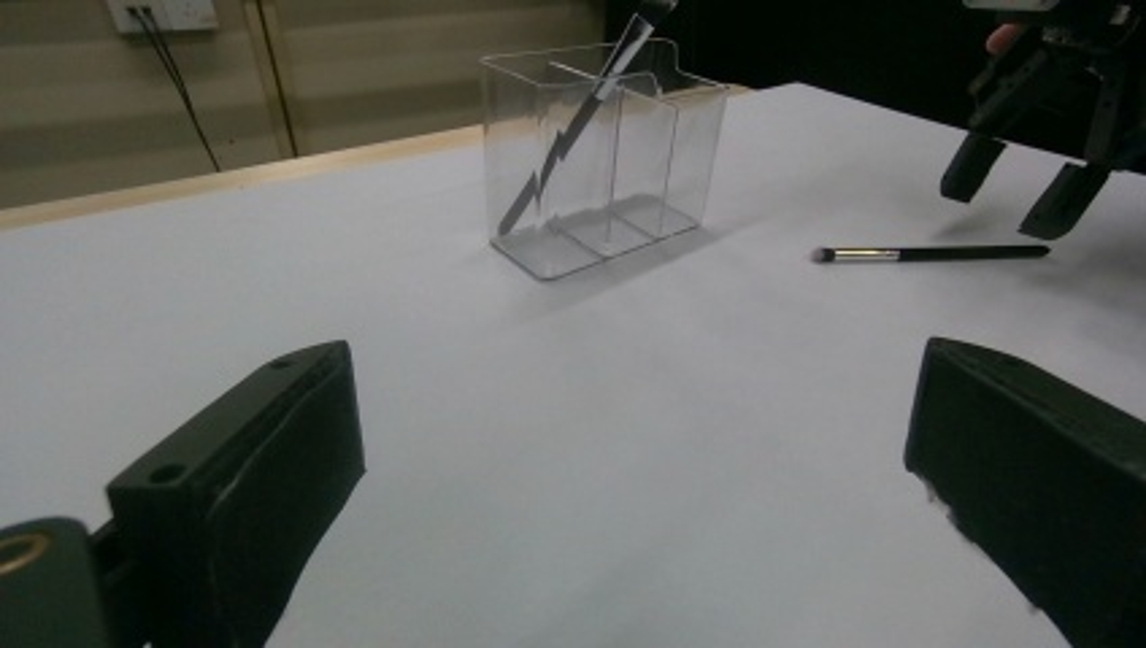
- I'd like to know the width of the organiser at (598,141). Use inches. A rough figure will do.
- around 5 inches
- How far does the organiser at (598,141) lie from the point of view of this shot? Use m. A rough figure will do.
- around 0.28 meters
